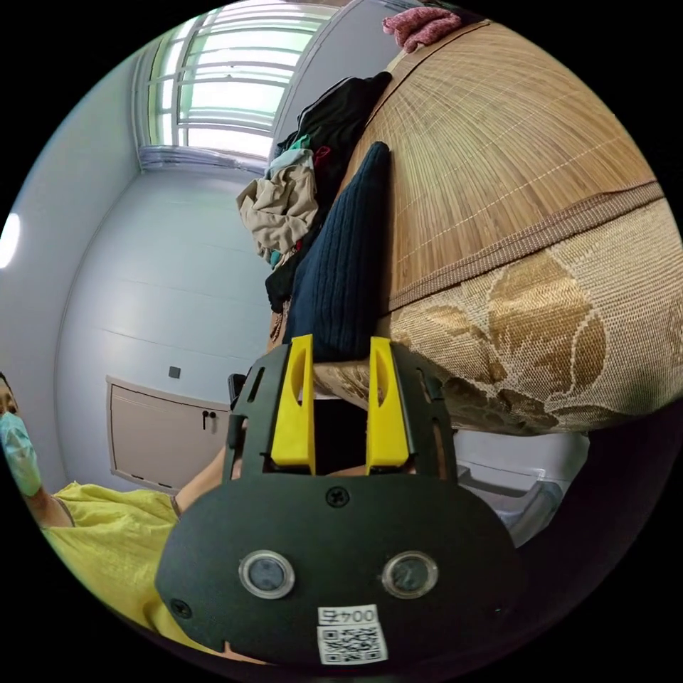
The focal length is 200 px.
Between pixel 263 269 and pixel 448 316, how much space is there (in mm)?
2213

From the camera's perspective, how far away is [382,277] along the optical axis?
0.685 ft

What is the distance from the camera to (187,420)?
150.2 cm

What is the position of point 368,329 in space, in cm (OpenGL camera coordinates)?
(3.0, 1.7, -19.6)

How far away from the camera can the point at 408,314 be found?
160mm

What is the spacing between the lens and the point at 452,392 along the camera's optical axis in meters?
0.14

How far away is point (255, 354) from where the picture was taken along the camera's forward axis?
185.5 cm

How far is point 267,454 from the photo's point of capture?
0.200 feet

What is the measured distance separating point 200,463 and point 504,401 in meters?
2.29

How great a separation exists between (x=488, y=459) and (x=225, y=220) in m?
2.92

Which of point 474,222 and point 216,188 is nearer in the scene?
point 474,222

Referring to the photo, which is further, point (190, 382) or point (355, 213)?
point (190, 382)

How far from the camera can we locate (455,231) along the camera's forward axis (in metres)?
0.12

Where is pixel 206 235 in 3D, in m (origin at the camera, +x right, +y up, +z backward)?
(-1.481, 1.246, -1.730)

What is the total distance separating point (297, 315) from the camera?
0.34m

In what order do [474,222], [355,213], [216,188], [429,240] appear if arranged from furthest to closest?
[216,188] > [355,213] > [429,240] > [474,222]

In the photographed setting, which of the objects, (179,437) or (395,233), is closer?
(395,233)

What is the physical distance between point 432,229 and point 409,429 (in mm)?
167

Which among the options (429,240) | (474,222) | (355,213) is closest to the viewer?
(474,222)

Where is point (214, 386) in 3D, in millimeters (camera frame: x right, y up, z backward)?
(-1187, -380, -1662)

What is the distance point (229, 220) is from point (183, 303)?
110.1 cm

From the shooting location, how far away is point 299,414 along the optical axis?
7.4 centimetres

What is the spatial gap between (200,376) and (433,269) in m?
2.06
